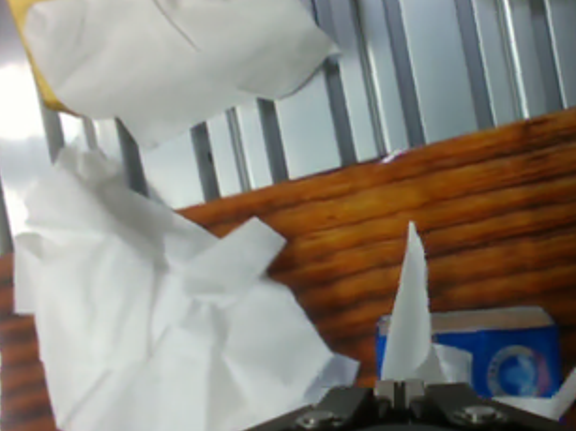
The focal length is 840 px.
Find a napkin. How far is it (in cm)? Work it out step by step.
Position in the image: (186, 351)
Endpoints: (38, 335), (282, 239)
Span in pixels = sqrt((282 - 38)^2 + (335 - 239)^2) = 262 px
True span ≈ 14.4 cm
Depth = focal length * true span / span in pixels = 840 * 14.4 / 262 = 46.2 cm
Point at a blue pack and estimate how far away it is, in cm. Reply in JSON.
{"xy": [507, 338], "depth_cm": 42.4}
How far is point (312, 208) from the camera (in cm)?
47.2
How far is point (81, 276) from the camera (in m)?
0.45
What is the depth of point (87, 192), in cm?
44.4
